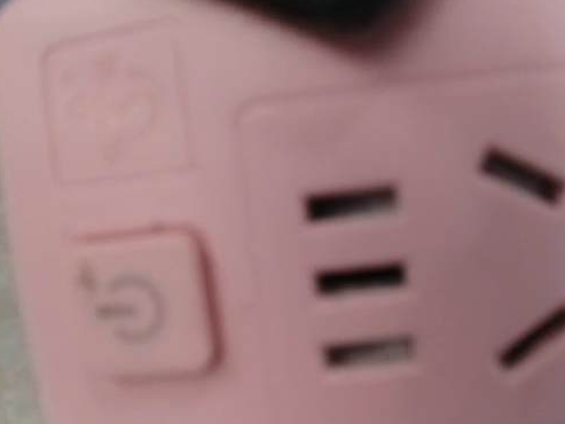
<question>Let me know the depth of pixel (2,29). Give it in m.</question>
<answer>0.046</answer>
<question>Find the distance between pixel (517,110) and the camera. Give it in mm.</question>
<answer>39</answer>
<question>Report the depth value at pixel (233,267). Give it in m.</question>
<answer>0.044</answer>
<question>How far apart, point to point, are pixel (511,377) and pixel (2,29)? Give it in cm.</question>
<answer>4.9</answer>
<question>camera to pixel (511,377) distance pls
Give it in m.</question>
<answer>0.041</answer>
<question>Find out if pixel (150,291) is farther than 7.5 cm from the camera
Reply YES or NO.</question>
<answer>NO</answer>
